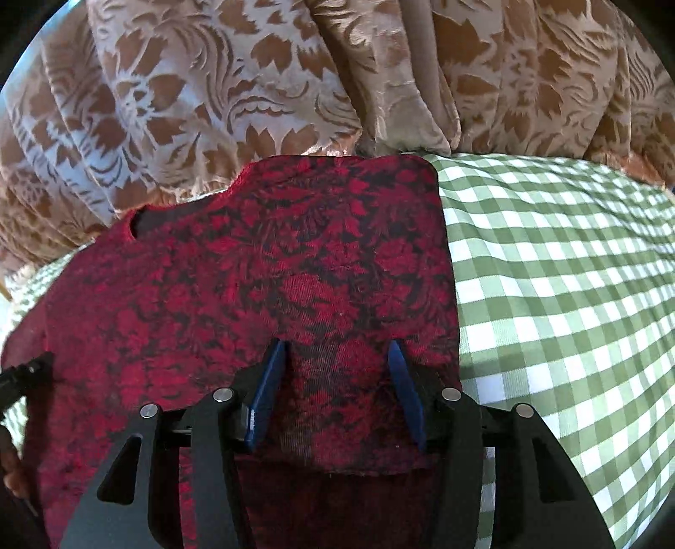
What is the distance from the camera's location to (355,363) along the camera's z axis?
111 mm

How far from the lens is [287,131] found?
26.4 centimetres

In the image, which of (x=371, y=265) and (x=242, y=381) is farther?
(x=371, y=265)

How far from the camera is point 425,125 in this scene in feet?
0.608

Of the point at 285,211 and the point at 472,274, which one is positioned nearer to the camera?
the point at 472,274

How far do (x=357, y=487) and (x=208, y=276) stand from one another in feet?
0.452

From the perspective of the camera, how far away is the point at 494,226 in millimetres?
158

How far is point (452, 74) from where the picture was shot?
0.528 ft

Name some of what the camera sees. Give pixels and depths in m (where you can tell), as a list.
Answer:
- checked cloth (570,295)
- garment (253,270): 0.143 m

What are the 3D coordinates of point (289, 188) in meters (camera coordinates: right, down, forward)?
(-0.034, -0.067, 0.175)

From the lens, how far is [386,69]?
0.143 metres

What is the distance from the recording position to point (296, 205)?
0.539ft

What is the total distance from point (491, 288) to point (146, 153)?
40.2cm

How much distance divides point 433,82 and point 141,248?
0.287 meters

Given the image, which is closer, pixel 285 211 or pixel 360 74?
pixel 285 211

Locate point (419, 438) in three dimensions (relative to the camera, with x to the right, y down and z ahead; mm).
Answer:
(25, 47, 66)

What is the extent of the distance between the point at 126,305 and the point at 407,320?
0.185 meters

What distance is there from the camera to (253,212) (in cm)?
16.8
